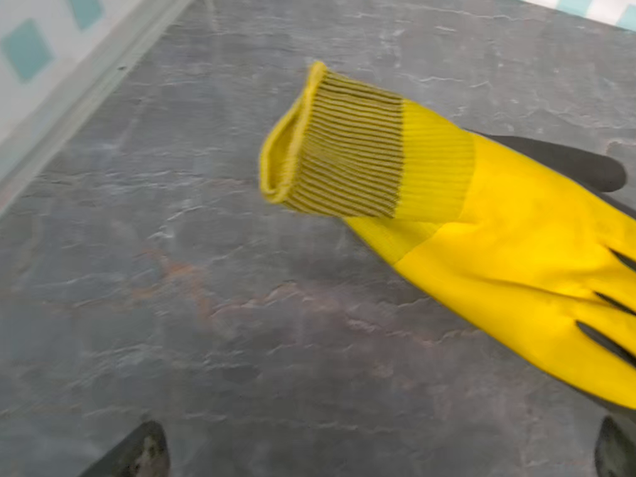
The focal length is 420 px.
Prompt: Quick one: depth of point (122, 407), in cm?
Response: around 16.6 cm

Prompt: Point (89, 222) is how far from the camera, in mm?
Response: around 208 mm

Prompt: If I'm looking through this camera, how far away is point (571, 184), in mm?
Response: around 183 mm

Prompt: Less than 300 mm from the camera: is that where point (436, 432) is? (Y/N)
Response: Y

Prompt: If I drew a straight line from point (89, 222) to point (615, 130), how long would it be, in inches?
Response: around 12.2 in

